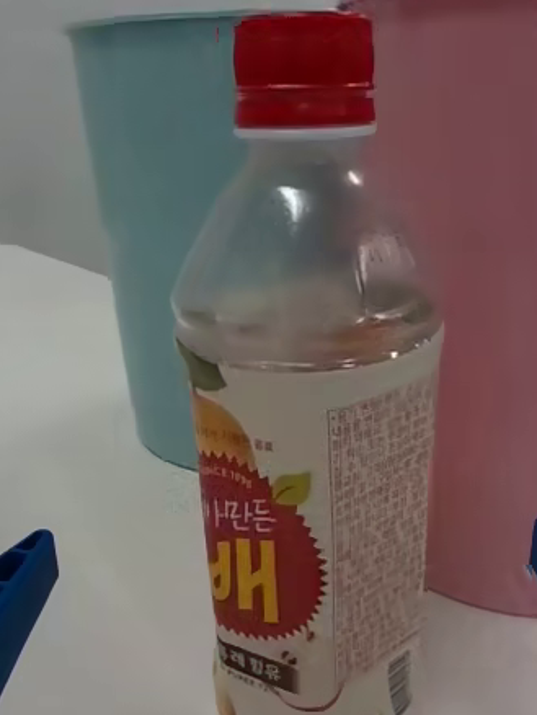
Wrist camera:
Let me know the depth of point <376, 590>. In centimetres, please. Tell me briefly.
Close to 16.5 cm.

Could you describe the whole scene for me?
A plastic bottle with a red cap and a Korean label stands on a white surface. Behind it are two large containers, one light blue-green and one pink. Dark blue parts, probably the gripper's fingers, poke in at the left and right edges.

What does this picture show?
A clear plastic drink bottle with a red cap and a label with Korean writing stands on a white surface in front of two bin-like containers.

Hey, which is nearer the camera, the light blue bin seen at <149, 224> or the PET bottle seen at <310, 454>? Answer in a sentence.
The PET bottle is closer.

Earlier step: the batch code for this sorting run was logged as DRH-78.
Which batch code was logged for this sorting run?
DRH-78

